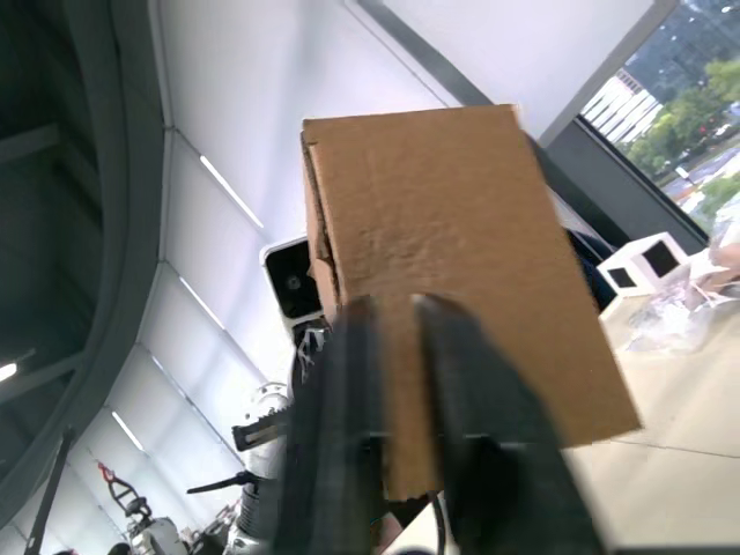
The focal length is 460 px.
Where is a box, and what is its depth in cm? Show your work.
Location: (645, 263)
Opposite edges: (614, 288), (674, 241)
Size in pixels = √((674 − 614)² + (288 − 241)²) = 76 px
Real size ≈ 11.0 cm
Distance from the camera = focal length × real size / size in pixels = 460 × 11.0 / 76 = 66.6 cm
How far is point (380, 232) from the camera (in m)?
0.12
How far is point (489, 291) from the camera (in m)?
0.12
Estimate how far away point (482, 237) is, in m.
0.12
